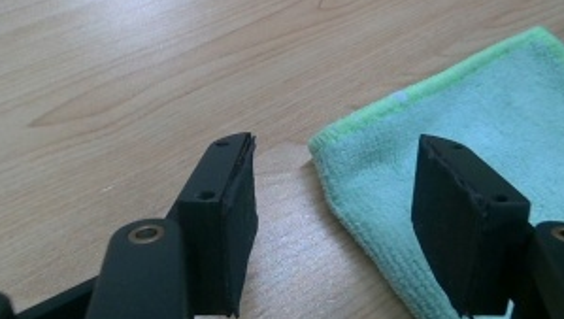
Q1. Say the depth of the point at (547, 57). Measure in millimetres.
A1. 161 millimetres

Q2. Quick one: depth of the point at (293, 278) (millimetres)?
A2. 127 millimetres

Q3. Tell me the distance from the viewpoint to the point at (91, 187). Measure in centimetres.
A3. 13.8 centimetres

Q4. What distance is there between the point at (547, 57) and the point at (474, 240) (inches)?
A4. 5.1 inches

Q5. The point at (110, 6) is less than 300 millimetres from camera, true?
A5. Yep

